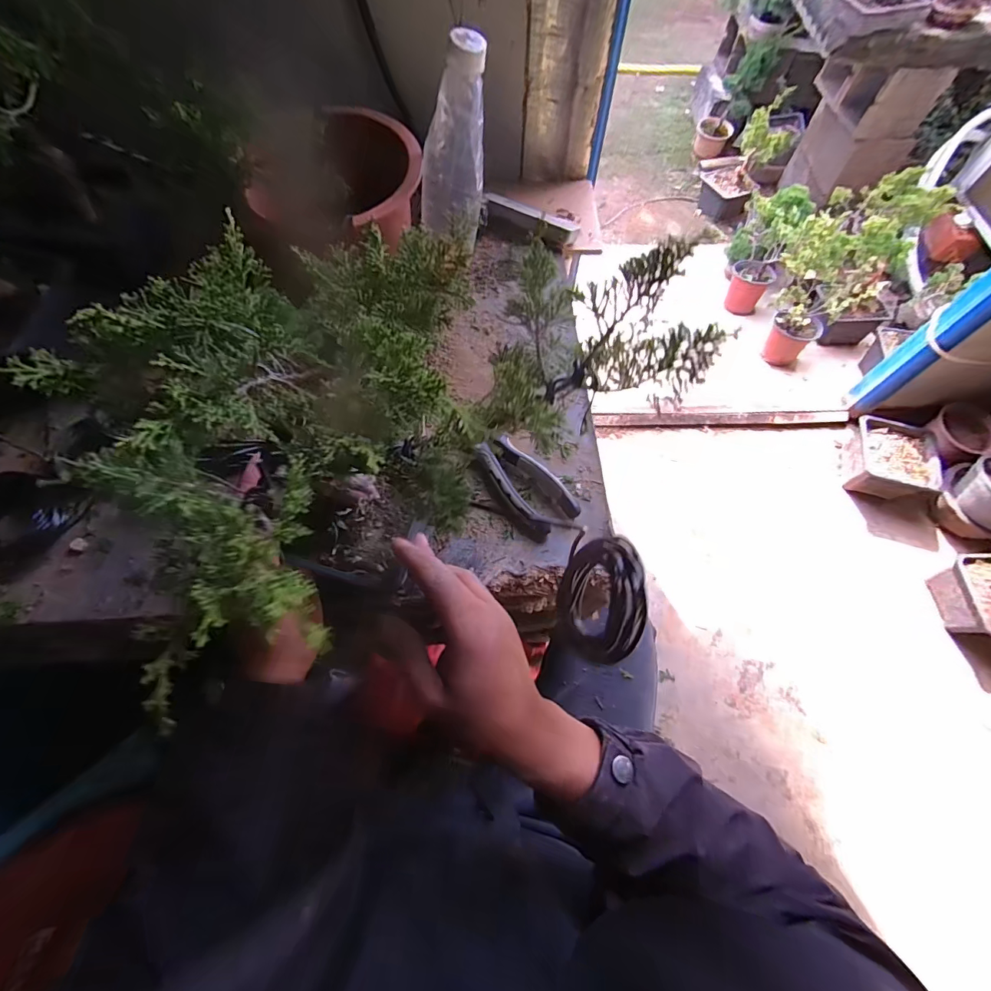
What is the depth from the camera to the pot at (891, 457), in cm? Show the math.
Opposite edges: (840, 462), (940, 462)
Physical size parallel to the image plane ≈ 23.7 cm
Apparent size = 940 − 840 = 100 px
Focal length ≈ 440 px
Depth = focal length × physical size / apparent size = 440 × 23.7 / 100 = 104.3 cm
